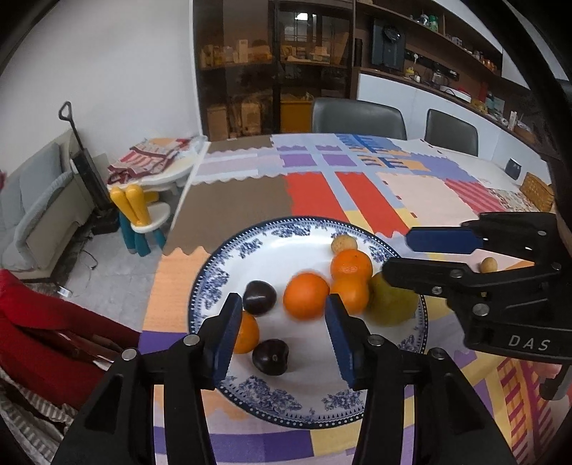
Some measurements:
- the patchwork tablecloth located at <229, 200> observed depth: 0.316 m.
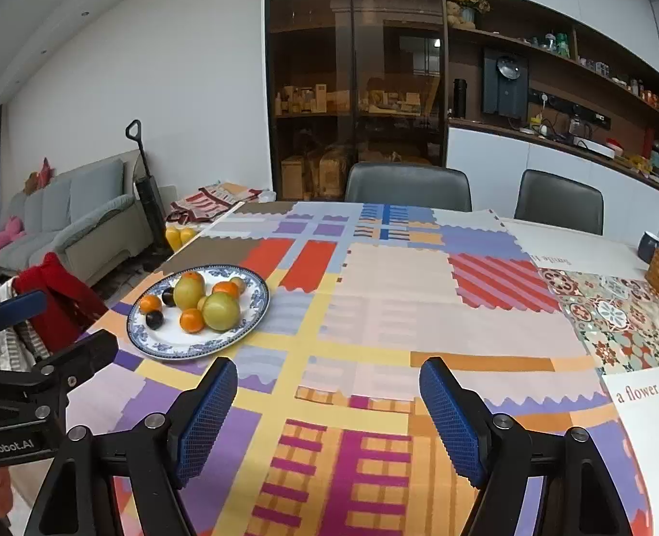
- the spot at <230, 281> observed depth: 0.406 m.
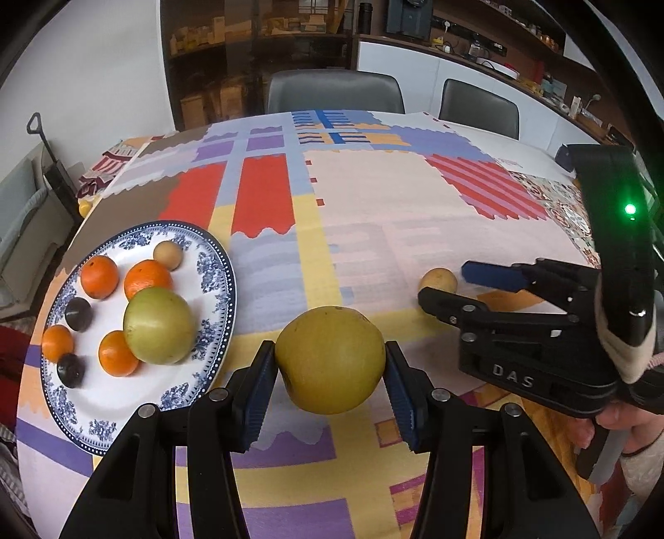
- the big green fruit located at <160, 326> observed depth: 0.118 m.
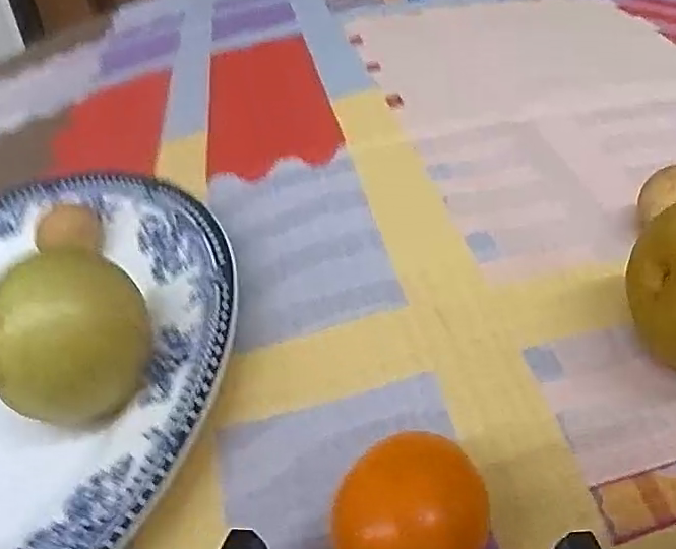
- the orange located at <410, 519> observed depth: 0.108 m.
